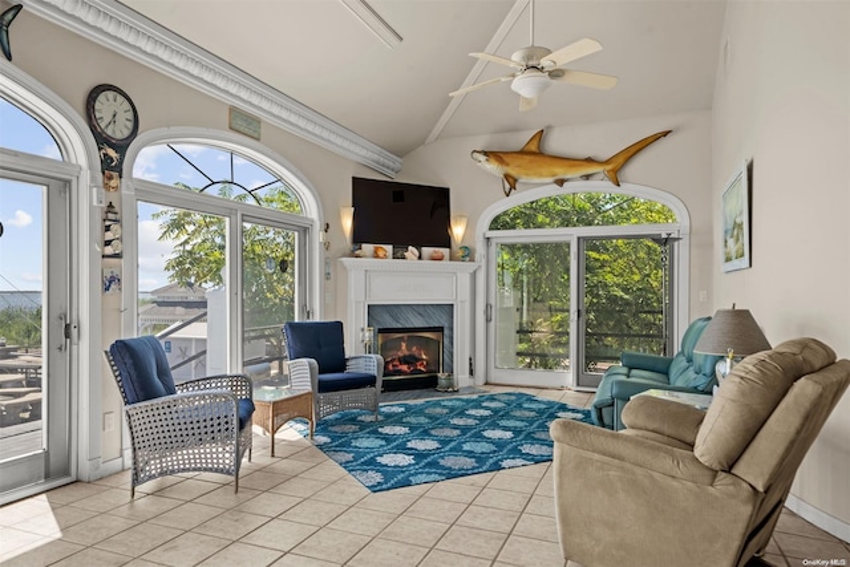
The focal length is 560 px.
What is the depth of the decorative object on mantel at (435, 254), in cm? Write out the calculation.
Edges: (420, 253), (449, 253)
Real size ≈ 35.1 cm
Size in the image = 449 − 420 = 29 px
Distance from the camera = focal length × real size / size in the image = 560 × 35.1 / 29 = 677.8 cm
